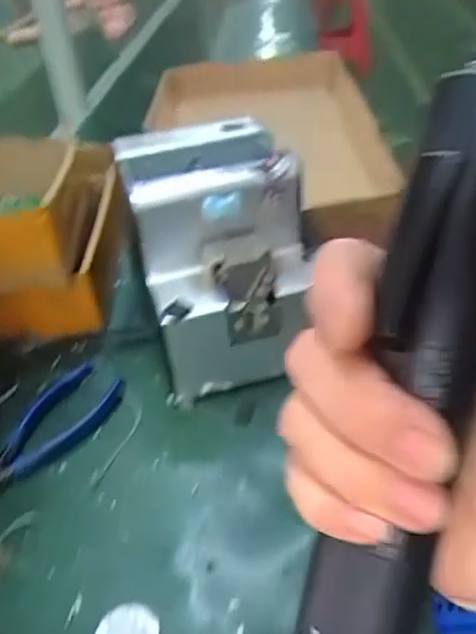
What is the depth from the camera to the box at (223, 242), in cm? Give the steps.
Edge pixels: (198, 125), (260, 382)
Actual size parallel to the image plane ≈ 20.9 cm
Size in pixels = √((260 − 198)² + (382 − 125)²) = 264 px
Focal length ≈ 620 px
Distance = focal length × actual size ÷ size in pixels = 620 × 20.9 ÷ 264 = 49.1 cm
